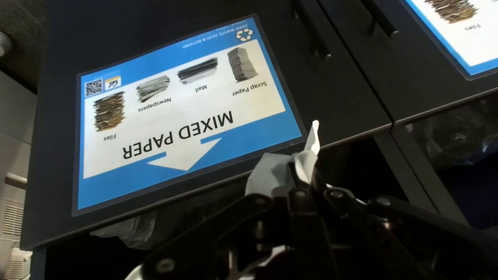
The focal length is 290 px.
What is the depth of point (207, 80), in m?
0.390
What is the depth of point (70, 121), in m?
0.408
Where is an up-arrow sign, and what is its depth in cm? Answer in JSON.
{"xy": [185, 112], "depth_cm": 37.4}
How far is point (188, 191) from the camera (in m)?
0.327
